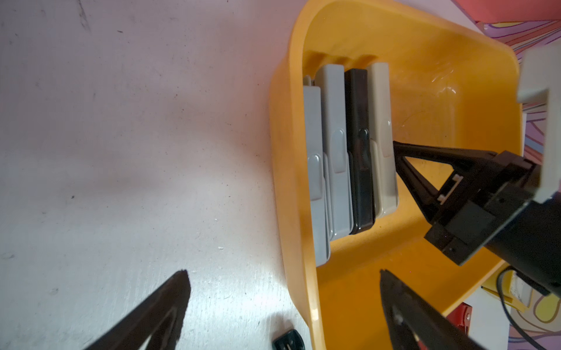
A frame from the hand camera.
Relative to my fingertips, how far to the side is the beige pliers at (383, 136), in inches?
Right by 4 inches
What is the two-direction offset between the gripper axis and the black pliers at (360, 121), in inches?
Right by 3 inches and up by 2 inches
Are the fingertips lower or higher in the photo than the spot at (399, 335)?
Higher
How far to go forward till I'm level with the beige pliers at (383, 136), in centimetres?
12 centimetres
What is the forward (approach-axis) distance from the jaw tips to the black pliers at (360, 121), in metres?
0.11 metres
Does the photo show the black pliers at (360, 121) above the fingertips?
Yes
